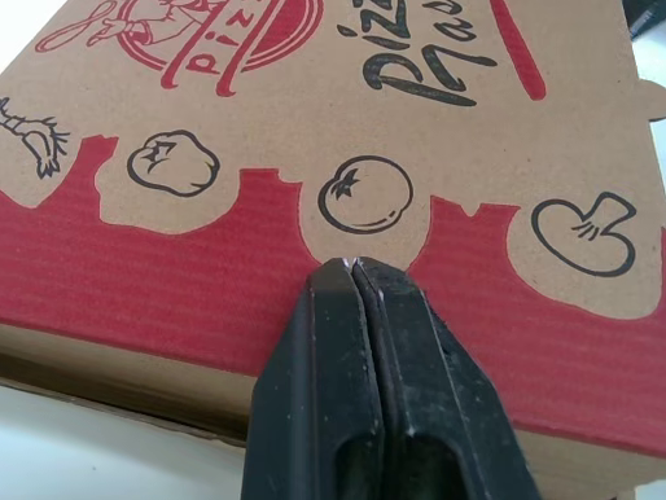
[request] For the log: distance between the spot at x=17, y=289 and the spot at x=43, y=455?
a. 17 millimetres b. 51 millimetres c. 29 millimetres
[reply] b
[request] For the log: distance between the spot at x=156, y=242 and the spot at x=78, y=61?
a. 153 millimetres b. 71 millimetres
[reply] b
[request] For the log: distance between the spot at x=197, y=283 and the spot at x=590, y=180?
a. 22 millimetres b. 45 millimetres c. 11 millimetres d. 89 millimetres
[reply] d
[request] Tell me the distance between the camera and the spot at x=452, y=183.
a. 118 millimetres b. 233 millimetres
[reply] a
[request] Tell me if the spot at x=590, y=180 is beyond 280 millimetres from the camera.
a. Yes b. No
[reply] b
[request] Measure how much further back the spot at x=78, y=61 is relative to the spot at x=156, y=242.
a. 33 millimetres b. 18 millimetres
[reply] a
